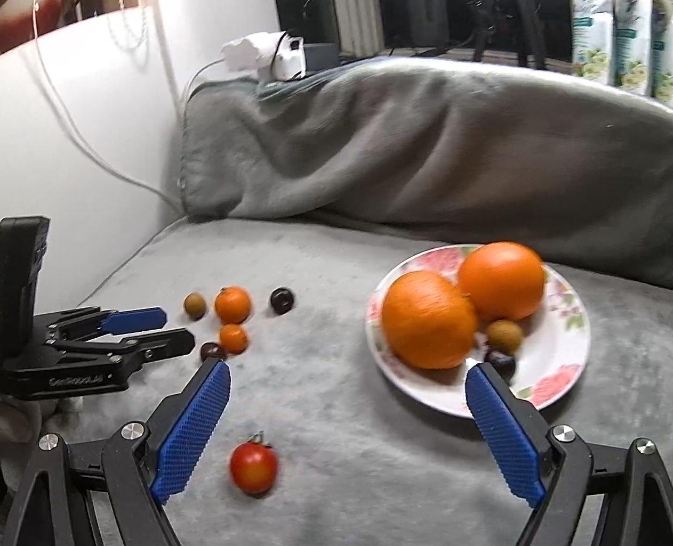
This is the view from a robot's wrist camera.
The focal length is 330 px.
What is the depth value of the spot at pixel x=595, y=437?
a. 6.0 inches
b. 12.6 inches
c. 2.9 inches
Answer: a
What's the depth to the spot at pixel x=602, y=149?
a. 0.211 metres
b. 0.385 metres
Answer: a
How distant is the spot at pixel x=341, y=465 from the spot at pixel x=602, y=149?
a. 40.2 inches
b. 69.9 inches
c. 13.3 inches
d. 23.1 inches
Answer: c
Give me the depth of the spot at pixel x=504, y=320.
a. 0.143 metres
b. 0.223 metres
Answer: b
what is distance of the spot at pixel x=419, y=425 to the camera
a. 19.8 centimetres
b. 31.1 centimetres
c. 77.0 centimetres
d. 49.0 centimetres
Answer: a
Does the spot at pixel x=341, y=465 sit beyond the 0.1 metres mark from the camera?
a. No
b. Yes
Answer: b
